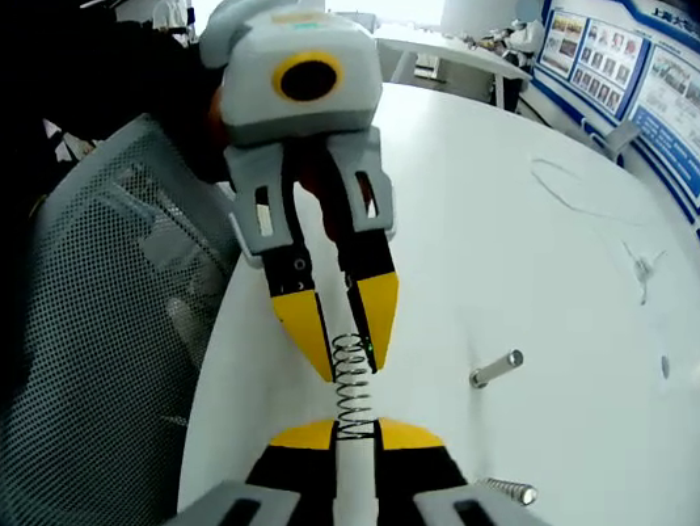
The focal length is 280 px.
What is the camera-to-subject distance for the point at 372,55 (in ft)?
0.308

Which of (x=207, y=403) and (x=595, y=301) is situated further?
(x=595, y=301)

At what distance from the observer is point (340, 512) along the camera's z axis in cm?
13.2

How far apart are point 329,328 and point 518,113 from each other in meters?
3.998

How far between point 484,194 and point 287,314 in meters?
0.319

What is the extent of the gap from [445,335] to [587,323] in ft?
0.630

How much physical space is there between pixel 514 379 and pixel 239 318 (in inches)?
9.63

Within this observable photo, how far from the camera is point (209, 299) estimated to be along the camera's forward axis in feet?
0.816

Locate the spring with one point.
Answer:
(353, 386)

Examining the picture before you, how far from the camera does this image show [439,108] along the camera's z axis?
52.0 centimetres

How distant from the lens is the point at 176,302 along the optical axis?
0.690ft

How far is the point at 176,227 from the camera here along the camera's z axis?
0.712 ft

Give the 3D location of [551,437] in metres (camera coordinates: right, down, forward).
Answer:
(0.176, 0.147, 0.156)

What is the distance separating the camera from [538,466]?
14.2cm

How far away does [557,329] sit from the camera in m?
0.220

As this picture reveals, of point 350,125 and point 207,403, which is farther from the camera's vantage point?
point 207,403

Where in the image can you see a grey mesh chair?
(104,306)

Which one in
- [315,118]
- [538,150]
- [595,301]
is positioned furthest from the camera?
[538,150]

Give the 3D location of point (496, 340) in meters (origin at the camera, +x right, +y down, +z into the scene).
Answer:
(0.130, 0.066, 0.214)
